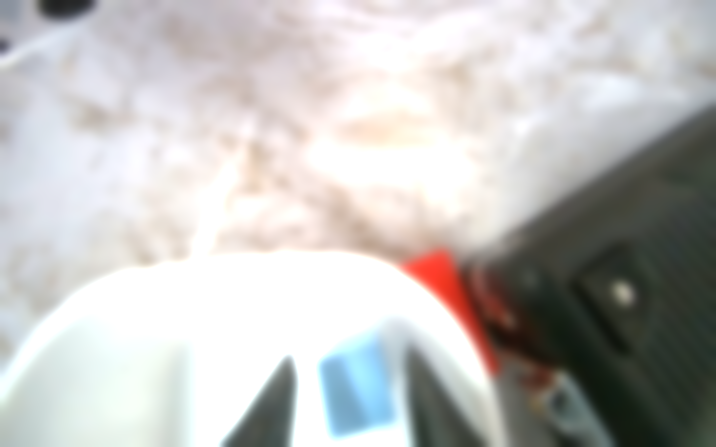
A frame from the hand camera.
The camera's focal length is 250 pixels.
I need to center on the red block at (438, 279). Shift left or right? right
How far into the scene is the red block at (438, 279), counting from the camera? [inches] 5.1 in
